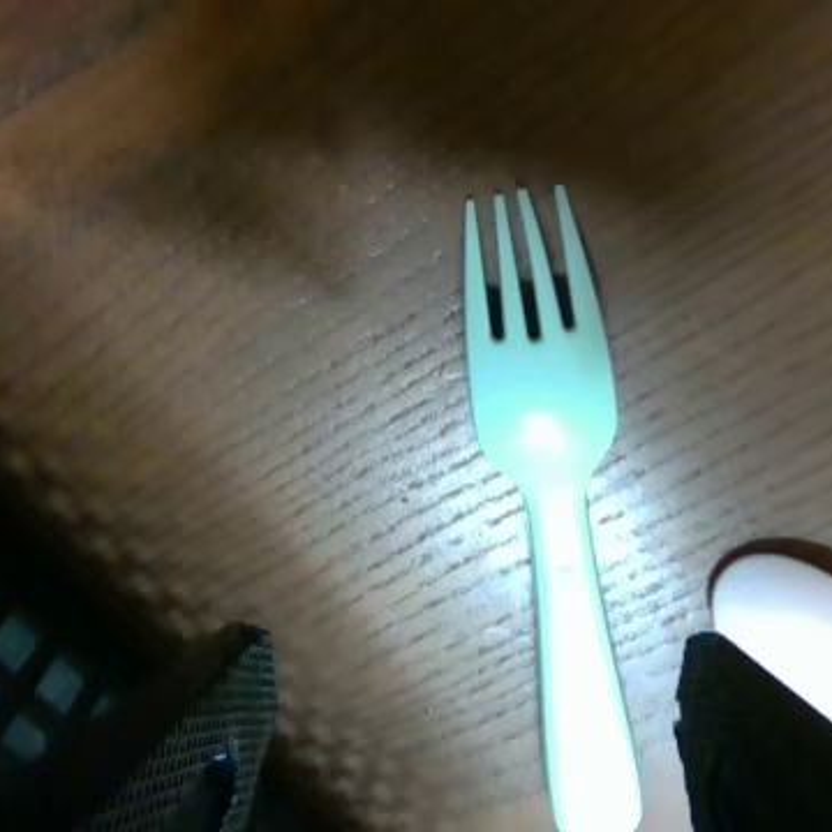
If a spotlight crossed the photo starting at the left edge, would it light the white spoon @ 793,615 before or after lighting the centre?
=> after
If someone who confuses left with right were asked to point at the object on the left here, which would they point at, the white spoon @ 793,615 or the white fork handle @ 583,715?
=> the white spoon
